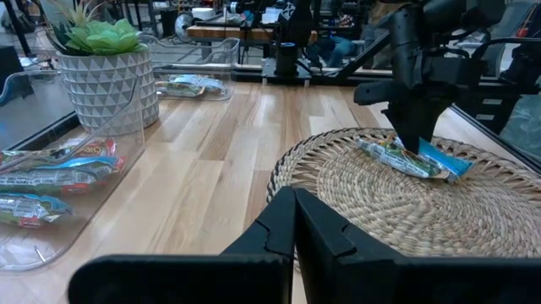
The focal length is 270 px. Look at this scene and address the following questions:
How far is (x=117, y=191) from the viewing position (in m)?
0.333

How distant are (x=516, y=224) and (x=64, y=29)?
63.3cm

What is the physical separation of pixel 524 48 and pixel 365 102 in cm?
61.3

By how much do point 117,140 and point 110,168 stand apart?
0.082 metres

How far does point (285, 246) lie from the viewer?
0.062 m

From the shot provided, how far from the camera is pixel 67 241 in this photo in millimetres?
265

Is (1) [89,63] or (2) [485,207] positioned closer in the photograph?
(2) [485,207]

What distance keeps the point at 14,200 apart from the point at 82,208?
5.7cm

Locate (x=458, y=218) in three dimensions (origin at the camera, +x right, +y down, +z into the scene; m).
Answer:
(0.208, 0.072, 0.303)

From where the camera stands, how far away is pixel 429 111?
0.366 m

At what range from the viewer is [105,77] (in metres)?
0.399

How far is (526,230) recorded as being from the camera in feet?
0.951

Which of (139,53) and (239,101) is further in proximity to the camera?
(239,101)

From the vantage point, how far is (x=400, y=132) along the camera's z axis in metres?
0.388

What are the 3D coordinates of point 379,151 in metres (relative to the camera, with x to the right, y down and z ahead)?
(0.154, -0.004, 0.391)

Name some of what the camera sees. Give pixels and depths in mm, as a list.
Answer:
- green-and-orange granola bar (390, 156): 379 mm

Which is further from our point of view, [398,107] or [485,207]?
[398,107]

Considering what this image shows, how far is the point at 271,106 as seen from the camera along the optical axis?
0.583 m
